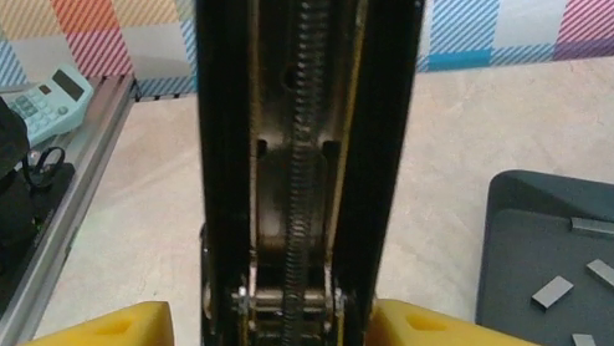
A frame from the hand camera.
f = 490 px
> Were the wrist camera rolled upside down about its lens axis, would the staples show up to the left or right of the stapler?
Left.
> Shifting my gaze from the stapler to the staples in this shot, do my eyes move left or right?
Right.
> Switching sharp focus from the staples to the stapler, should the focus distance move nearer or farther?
Nearer.
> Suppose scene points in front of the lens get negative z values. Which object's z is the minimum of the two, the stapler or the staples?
The staples.
